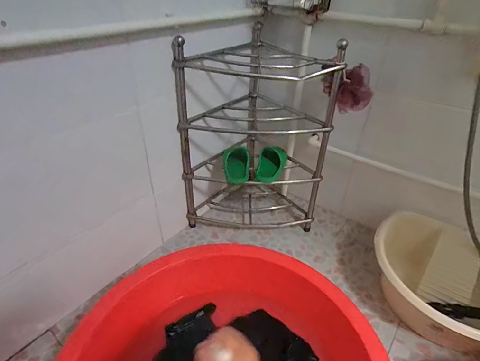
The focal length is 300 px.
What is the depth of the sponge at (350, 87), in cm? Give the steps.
Opposite edges: (323, 91), (370, 74)
Real span ≈ 15.0 cm
Apparent span = sqrt((370 - 323)^2 + (91 - 74)^2) = 50 px
Distance = focal length * real span / apparent span = 300 * 15.0 / 50 = 90.0 cm
